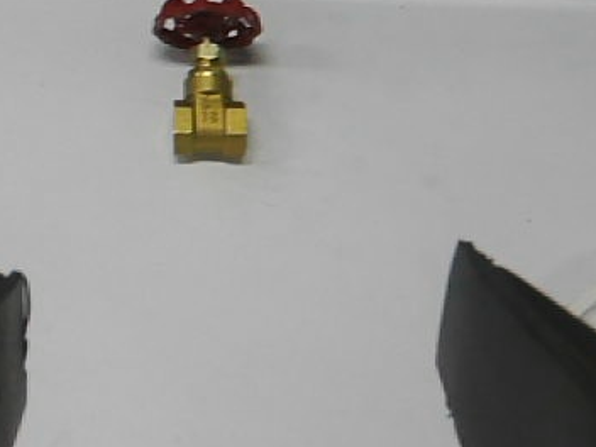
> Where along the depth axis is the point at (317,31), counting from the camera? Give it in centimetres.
43.1cm
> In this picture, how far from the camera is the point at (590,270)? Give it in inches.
15.3in
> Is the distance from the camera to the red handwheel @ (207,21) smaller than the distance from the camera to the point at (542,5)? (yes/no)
yes
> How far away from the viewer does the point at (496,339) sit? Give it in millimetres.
109mm
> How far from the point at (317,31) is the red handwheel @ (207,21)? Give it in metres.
0.070m
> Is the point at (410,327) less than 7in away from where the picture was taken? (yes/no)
no
